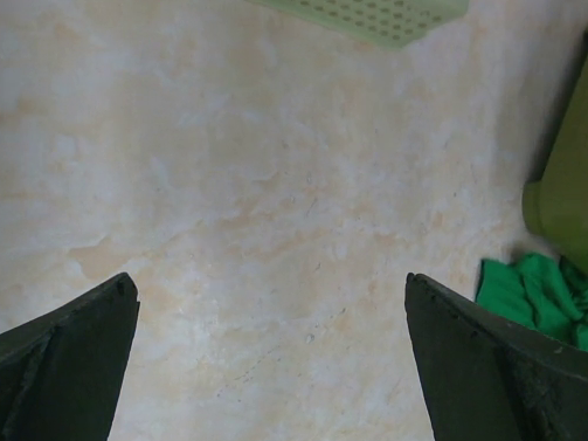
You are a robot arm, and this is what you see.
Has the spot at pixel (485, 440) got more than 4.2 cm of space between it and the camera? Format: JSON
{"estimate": true}
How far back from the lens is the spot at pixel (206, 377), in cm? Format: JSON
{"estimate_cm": 37}
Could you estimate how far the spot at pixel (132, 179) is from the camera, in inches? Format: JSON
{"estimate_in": 13}
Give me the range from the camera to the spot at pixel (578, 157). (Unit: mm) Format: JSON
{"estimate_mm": 539}
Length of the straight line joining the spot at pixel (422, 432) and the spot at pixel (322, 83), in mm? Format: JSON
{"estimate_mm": 390}
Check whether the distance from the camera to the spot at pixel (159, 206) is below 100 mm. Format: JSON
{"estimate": false}
